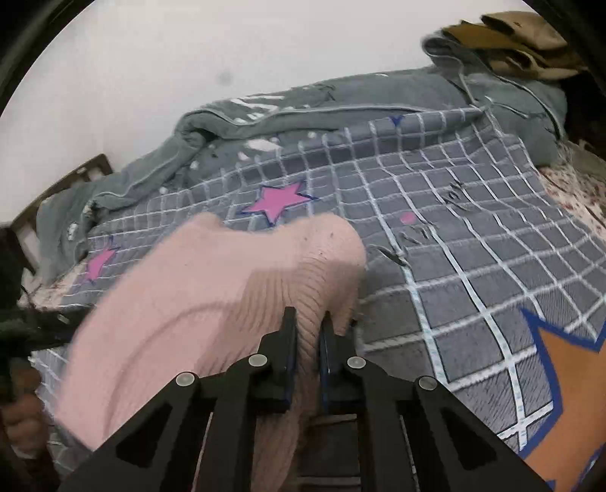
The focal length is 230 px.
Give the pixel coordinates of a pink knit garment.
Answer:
(196, 303)

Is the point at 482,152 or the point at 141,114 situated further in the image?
the point at 141,114

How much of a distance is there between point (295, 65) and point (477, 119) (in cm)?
60.1

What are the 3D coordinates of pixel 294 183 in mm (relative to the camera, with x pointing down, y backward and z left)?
(-126, -380, 22)

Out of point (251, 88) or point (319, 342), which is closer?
point (319, 342)

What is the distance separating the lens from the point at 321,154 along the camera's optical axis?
0.376 metres

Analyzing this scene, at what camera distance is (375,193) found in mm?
283

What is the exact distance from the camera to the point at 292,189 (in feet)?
1.197

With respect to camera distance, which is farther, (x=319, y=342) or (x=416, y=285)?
(x=416, y=285)

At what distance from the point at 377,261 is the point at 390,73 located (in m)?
0.661

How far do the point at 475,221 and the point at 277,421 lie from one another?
241mm

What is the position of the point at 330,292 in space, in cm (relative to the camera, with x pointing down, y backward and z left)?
(1.6, -10.8, -1.0)

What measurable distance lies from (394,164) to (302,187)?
160mm

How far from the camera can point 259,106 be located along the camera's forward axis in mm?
493

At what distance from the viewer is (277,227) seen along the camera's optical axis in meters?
0.299

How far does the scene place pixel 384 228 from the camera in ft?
0.726

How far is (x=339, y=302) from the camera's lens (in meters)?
0.116

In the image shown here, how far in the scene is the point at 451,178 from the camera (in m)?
0.268
